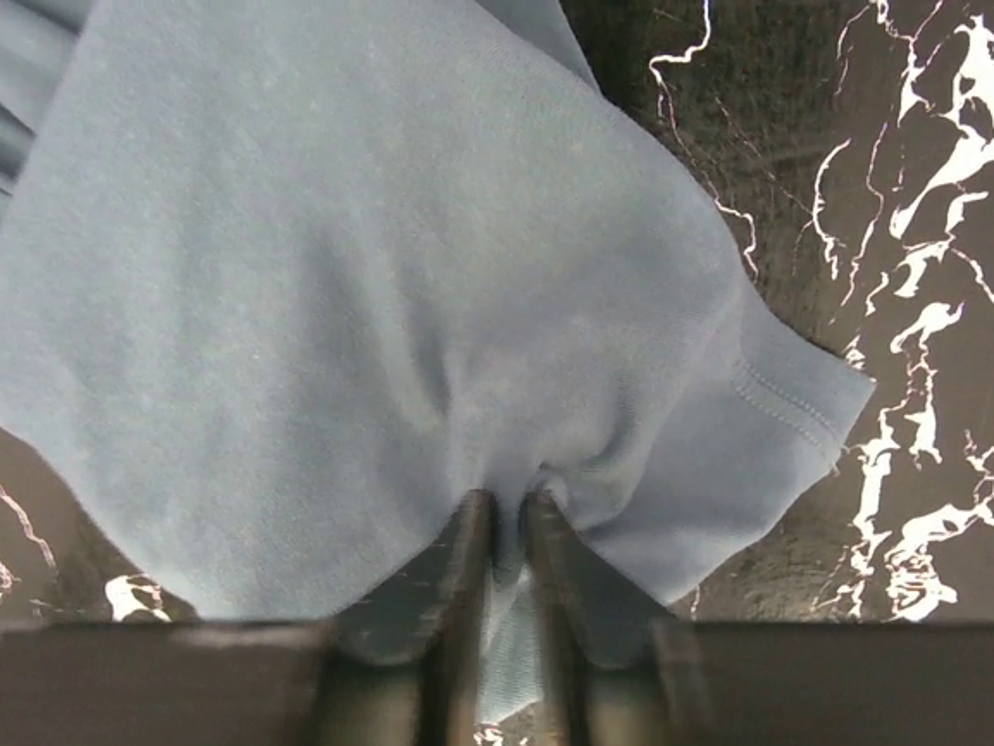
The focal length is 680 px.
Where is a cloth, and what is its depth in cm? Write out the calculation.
Position in the image: (338, 266)
Edges: (108, 535), (619, 112)
Size in pixels = √((619 − 108)² + (535 − 112)²) = 663 px
Physical size ≈ 17.6 cm
Depth = focal length × physical size ÷ size in pixels = 680 × 17.6 ÷ 663 = 18.1 cm
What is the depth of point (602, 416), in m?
0.154
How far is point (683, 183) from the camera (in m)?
0.160
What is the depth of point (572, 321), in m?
0.160
